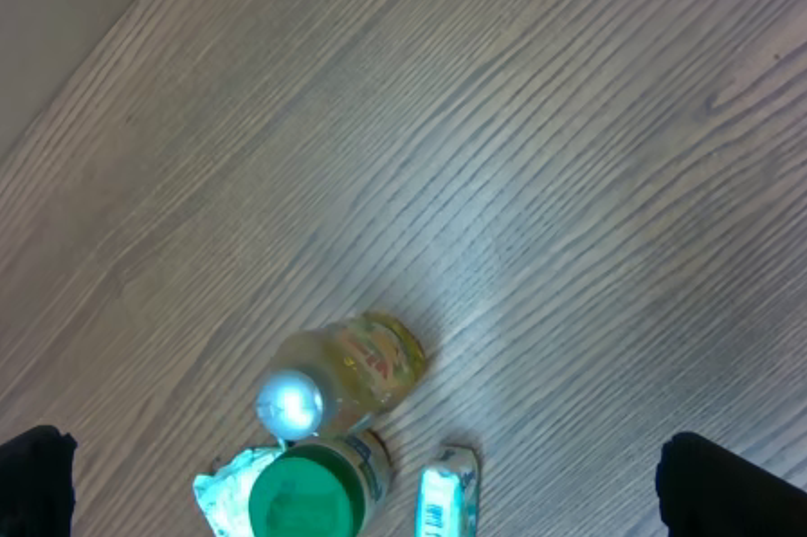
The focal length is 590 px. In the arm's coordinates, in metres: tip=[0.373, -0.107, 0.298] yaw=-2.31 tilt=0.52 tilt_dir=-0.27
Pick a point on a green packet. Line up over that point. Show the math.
Green packet: at (447, 492)
Where the gripper would land: (498, 314)
Error right in the image ≈ -0.027 m
Error up in the image ≈ -0.101 m
Image right, in the arm's axes = (cos(yaw), sin(yaw)) = (cos(-2.31), sin(-2.31)) = (-0.674, -0.739)
Image up, in the arm's axes = (-sin(yaw), cos(yaw)) = (0.739, -0.674)
Move = error right × image right + error up × image up = -0.027 × (-0.674, -0.739) + (-0.101) × (0.739, -0.674) = (-0.056, 0.088) m
Goal = tip + move = (0.373, -0.107) + (-0.056, 0.088) = (0.317, -0.019) m
Length of the move = √((-0.056)² + 0.088²) = 0.104 m
Lined up before moving (within 0.02 m)? 0.104 ≥ 0.02, so no
